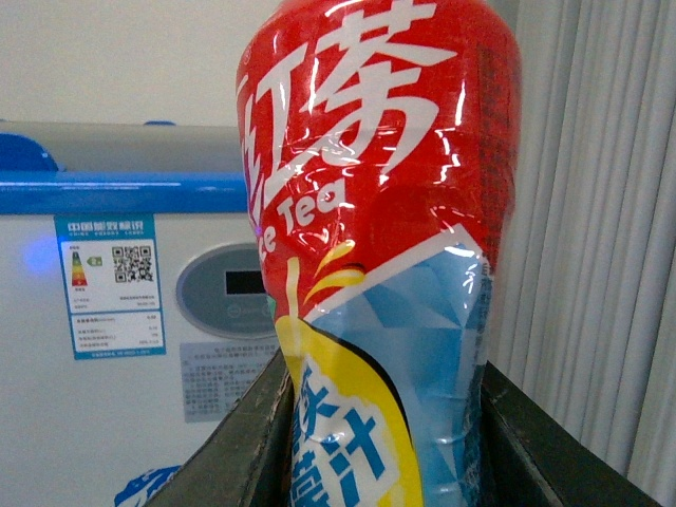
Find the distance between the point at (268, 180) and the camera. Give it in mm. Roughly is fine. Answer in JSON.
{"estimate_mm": 77}

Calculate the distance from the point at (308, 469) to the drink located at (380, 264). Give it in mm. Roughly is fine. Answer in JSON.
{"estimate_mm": 36}

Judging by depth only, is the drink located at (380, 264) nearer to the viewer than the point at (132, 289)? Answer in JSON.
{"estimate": true}

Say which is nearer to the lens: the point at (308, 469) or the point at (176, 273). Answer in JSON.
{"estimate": "point at (308, 469)"}

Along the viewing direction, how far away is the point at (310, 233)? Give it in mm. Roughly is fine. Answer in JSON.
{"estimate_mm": 71}

